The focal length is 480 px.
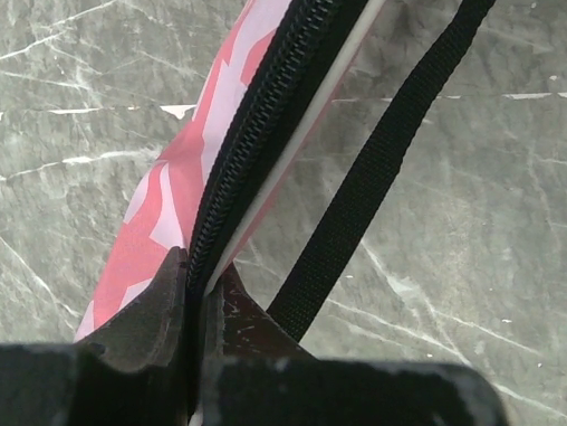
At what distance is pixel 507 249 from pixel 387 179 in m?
0.074

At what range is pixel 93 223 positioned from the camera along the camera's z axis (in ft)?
1.281

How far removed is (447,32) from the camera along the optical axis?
0.264m

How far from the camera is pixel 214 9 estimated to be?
0.307 m

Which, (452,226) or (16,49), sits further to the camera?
(16,49)

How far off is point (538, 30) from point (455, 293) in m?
0.147

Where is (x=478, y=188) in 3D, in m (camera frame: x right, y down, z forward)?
(0.106, -0.014, 0.279)

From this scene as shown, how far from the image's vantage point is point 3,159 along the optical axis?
0.414 meters

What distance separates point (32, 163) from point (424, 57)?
327 mm

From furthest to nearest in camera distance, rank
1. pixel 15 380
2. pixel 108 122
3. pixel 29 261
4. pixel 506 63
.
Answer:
1. pixel 29 261
2. pixel 108 122
3. pixel 506 63
4. pixel 15 380

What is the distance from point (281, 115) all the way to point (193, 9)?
0.255 metres

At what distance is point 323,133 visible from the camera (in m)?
0.302

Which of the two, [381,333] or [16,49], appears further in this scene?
[16,49]

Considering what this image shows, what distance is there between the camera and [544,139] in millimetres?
261

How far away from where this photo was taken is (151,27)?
32.7 centimetres

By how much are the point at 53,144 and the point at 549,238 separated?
0.361 meters

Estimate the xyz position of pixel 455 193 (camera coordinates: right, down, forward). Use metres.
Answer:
(0.096, -0.011, 0.283)

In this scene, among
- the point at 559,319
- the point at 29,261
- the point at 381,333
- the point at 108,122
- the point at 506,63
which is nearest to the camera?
the point at 506,63

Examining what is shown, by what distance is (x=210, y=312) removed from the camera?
0.310 ft

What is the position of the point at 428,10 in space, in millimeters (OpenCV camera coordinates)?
(76, -108, 265)

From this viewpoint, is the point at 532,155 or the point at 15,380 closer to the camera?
the point at 15,380

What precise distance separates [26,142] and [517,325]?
1.291 ft

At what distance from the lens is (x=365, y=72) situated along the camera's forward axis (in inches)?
11.18
